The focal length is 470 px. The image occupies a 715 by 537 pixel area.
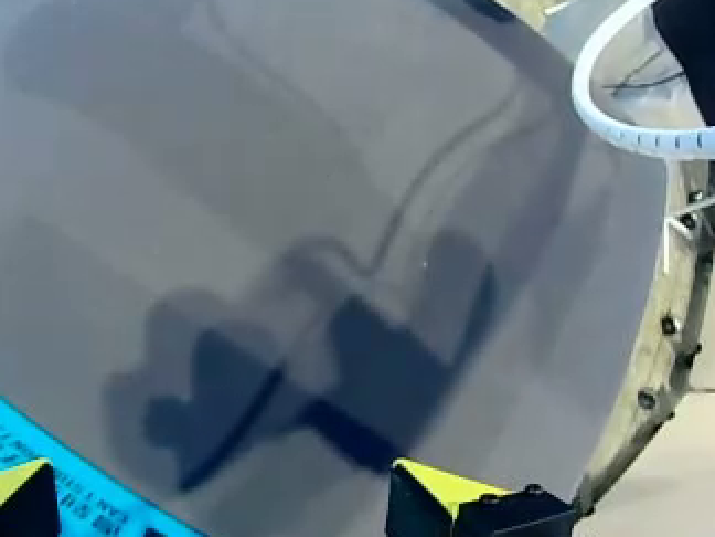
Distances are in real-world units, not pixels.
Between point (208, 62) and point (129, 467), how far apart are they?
1.163 feet

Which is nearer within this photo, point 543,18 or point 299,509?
point 299,509

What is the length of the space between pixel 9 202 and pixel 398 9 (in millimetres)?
430

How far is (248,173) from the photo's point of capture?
0.371 meters

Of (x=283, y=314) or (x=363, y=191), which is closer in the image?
(x=283, y=314)

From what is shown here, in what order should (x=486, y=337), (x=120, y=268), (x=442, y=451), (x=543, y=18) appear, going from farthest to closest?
1. (x=543, y=18)
2. (x=486, y=337)
3. (x=442, y=451)
4. (x=120, y=268)

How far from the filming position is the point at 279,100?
0.391 meters

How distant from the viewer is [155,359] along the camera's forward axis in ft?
1.067

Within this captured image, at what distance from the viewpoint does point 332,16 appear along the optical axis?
0.425 m

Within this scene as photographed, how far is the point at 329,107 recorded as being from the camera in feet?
1.324

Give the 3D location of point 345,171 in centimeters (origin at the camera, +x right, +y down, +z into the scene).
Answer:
(-0.8, -8.3, 39.6)

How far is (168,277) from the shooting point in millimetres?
338

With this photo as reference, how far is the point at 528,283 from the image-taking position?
434 mm

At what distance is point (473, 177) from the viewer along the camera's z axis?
434 mm

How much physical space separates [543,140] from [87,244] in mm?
463

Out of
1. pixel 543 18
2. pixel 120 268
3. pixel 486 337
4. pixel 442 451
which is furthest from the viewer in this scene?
pixel 543 18

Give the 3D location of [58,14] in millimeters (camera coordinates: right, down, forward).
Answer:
(-276, -265, 346)

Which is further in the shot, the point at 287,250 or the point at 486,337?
the point at 486,337

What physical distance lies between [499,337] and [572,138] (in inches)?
9.97

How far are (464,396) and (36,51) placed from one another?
1.674 ft

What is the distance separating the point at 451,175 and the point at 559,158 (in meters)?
0.152

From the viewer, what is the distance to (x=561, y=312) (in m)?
0.442

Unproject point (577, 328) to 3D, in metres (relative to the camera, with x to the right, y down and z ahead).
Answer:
(0.233, 0.056, 0.447)
